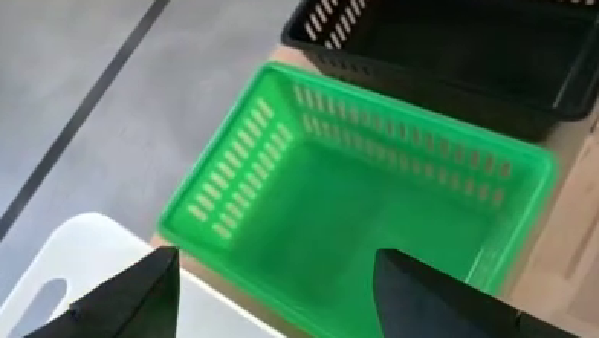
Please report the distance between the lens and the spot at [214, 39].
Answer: approximately 186.9 cm
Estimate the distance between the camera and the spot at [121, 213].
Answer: approximately 160.8 cm
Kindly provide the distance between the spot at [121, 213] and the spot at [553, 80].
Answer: approximately 151.6 cm
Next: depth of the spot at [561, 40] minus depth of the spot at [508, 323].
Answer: approximately 23.9 cm
